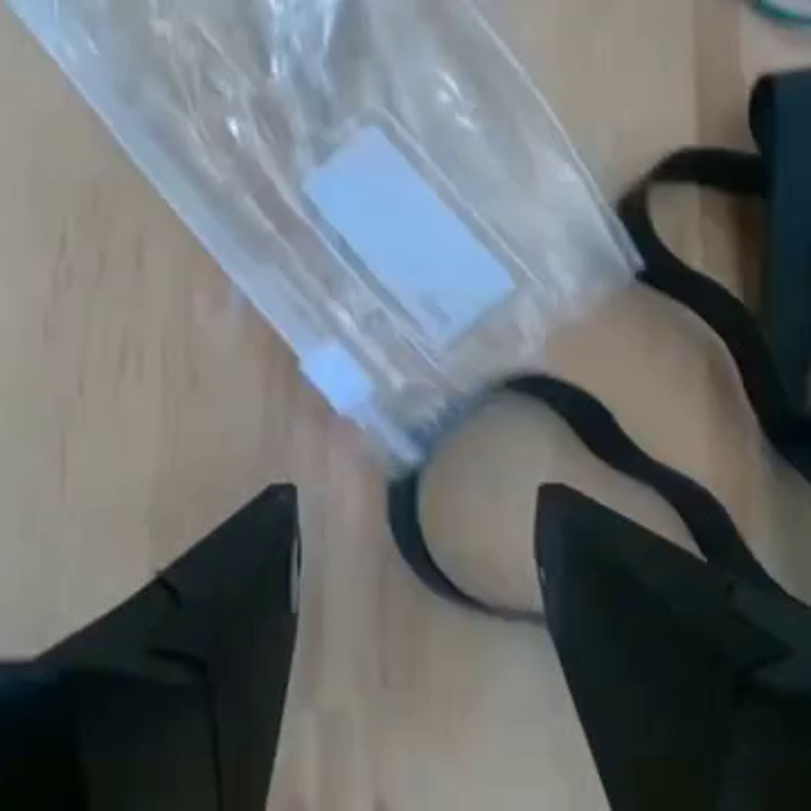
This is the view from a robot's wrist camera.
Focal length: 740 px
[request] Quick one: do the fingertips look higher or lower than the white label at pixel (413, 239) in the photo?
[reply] Lower.
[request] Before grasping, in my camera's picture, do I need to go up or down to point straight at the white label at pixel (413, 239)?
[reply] Up.
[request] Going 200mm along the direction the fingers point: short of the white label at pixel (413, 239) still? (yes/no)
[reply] No.
